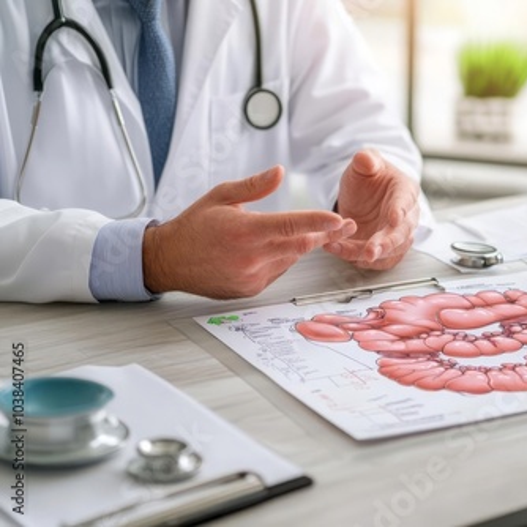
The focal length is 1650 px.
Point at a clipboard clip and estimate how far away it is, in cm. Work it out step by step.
Position in the image: (365, 292)
Edges: (291, 302), (439, 281)
Span in pixels = sqrt((439 - 291)^2 + (302 - 281)^2) = 149 px
Actual span: about 13.1 cm
Depth = focal length * actual span / span in pixels = 1650 * 13.1 / 149 = 145.1 cm
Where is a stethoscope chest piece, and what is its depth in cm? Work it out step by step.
Position in the image: (475, 254)
Edges: (453, 251), (502, 257)
Span in pixels = sqrt((502 - 453)^2 + (257 - 251)^2) = 49 px
Actual span: about 4.6 cm
Depth = focal length * actual span / span in pixels = 1650 * 4.6 / 49 = 154.9 cm
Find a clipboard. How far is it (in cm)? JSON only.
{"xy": [406, 403], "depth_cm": 122.5}
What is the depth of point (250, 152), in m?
1.88
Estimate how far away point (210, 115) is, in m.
1.81
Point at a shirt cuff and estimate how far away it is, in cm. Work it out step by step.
Position in the image: (119, 262)
Edges: (115, 300), (123, 220)
Span in pixels = sqrt((123 - 115)^2 + (300 - 220)^2) = 80 px
Actual span: about 7.0 cm
Depth = focal length * actual span / span in pixels = 1650 * 7.0 / 80 = 144.4 cm
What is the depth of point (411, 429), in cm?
118.5
